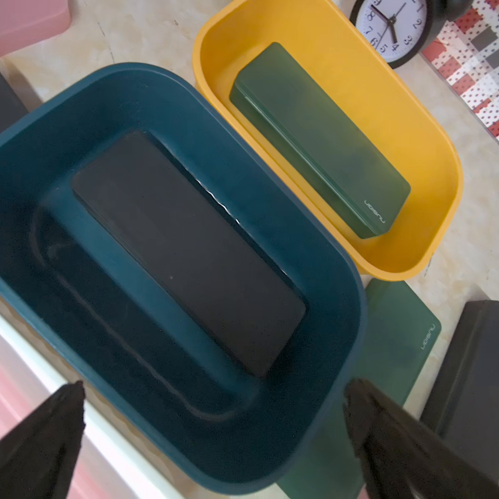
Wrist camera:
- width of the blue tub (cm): 16.5
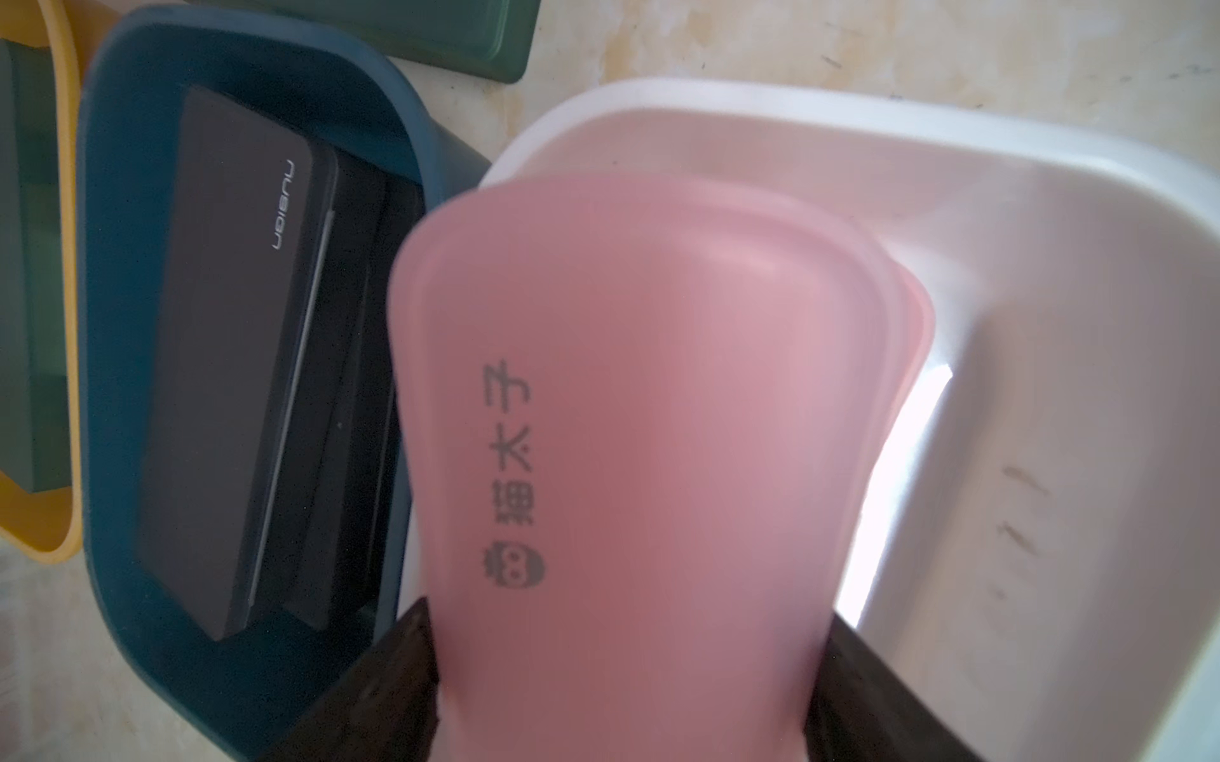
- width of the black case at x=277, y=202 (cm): 7.1
